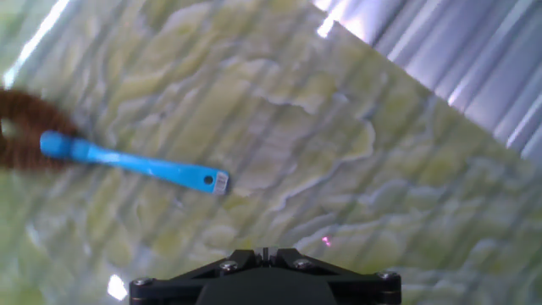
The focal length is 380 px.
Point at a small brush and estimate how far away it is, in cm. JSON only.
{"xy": [206, 179], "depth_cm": 40.5}
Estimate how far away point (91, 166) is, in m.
0.411
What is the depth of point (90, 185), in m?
0.412
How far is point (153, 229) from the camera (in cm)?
41.5
